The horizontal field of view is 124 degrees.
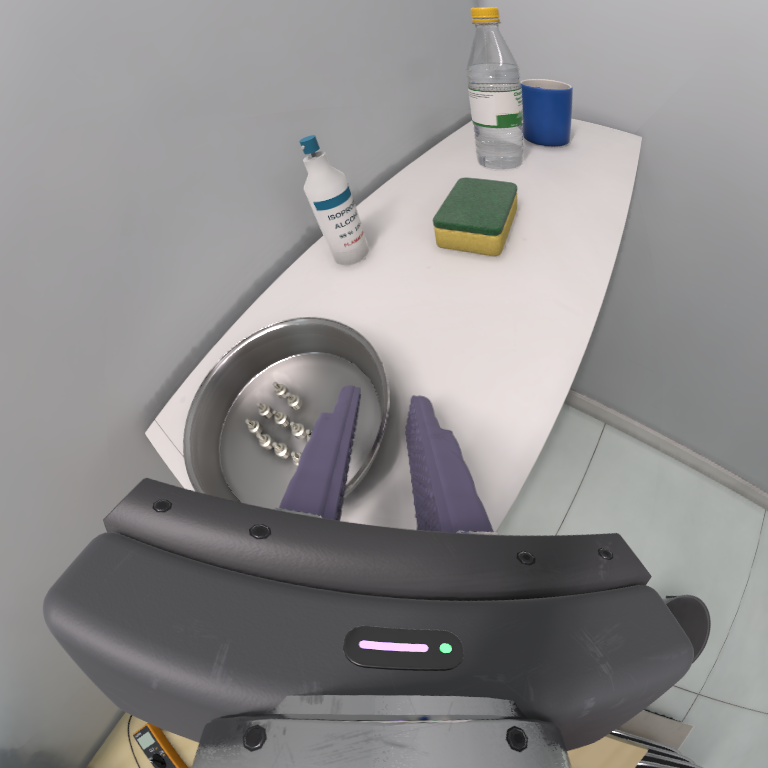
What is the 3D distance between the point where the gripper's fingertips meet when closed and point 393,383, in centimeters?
5.0

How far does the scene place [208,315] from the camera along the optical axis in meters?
0.326

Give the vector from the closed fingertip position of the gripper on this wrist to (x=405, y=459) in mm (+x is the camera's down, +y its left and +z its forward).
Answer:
(33, -14, 16)

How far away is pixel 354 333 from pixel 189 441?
0.456 ft

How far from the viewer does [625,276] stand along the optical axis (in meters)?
0.706

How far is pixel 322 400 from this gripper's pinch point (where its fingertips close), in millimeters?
58

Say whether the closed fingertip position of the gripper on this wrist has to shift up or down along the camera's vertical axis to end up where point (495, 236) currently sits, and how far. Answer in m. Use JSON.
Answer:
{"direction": "up", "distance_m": 0.144}

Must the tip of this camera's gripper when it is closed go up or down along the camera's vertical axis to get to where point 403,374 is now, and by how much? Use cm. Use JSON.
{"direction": "up", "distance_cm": 2.2}

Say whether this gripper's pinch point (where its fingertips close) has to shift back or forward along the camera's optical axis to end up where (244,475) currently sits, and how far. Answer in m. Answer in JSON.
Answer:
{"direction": "forward", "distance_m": 0.022}

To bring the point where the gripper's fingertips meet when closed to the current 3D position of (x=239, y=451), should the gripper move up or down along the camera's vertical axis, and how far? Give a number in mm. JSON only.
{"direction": "down", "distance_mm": 34}

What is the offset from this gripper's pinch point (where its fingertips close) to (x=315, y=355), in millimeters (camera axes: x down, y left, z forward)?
(-37, 53, 62)

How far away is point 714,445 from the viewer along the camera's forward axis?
2.781 ft

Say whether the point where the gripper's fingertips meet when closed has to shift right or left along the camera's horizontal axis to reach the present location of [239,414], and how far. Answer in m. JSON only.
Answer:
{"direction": "left", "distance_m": 0.111}

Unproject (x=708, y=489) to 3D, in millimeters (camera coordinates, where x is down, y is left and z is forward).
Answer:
(412, -1266, 929)

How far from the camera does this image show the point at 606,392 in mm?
1081

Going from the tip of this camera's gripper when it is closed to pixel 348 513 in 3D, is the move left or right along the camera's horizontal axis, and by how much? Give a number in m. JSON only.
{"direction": "left", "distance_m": 0.022}

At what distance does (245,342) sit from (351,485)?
0.477 ft

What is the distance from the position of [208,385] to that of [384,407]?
14.1cm

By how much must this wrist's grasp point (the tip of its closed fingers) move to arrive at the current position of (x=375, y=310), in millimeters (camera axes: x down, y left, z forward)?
(-78, 7, 89)

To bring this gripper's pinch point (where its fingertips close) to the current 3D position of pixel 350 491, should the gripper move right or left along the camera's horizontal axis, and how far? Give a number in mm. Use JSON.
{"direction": "left", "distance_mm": 20}
